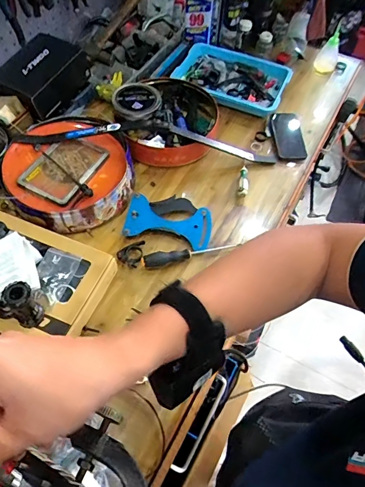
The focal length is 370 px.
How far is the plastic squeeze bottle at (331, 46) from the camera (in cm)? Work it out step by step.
Edge pixels: (341, 19), (314, 69)
Real size across the view ≈ 19.4 cm
Size in pixels = sqrt((341 - 314)^2 + (69 - 19)^2) = 57 px
Depth = focal length * real size / size in pixels = 370 * 19.4 / 57 = 125.9 cm
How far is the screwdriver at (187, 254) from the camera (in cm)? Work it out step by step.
Edge pixels: (143, 265), (239, 244)
Real size across the view ≈ 21.5 cm
Size in pixels = sqrt((239 - 143)^2 + (265 - 244)^2) = 98 px
Depth = focal length * real size / size in pixels = 370 * 21.5 / 98 = 81.2 cm
